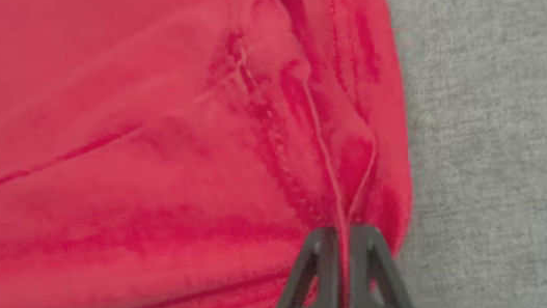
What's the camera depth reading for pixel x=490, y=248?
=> Roughly 11 centimetres
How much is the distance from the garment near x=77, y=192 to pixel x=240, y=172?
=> Roughly 5 centimetres
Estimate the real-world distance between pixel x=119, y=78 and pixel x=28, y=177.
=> Roughly 4 centimetres
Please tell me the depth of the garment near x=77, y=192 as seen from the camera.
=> Roughly 14 centimetres
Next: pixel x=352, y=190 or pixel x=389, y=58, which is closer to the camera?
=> Pixel x=352, y=190
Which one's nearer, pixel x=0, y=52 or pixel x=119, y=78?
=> Pixel x=119, y=78
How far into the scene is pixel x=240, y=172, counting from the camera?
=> Roughly 13 centimetres
